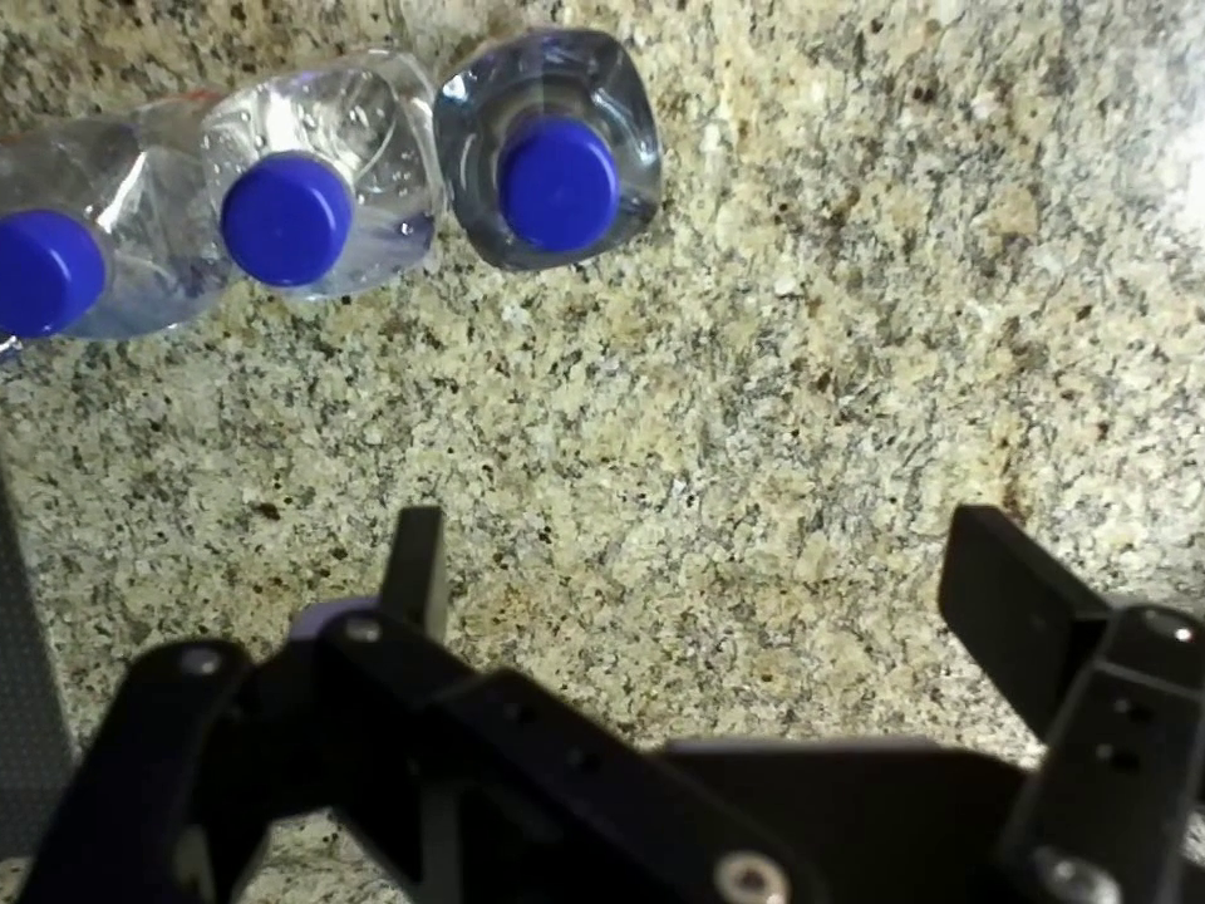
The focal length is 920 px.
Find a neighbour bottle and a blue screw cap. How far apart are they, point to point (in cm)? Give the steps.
Neighbour bottle: pixel (91, 265), depth: about 23.9 cm
Blue screw cap: pixel (29, 268), depth: about 22.7 cm
Gap across the image: about 1.0 cm
Depth gap = 23.9 - 22.7 = 1.2 cm
Distance = sqrt(gap across the image^2 + depth gap^2) = sqrt(1.0^2 + 1.2^2) = 1.6 cm
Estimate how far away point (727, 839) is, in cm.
7.3
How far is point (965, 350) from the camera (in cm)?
43.3
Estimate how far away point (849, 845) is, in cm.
8.3
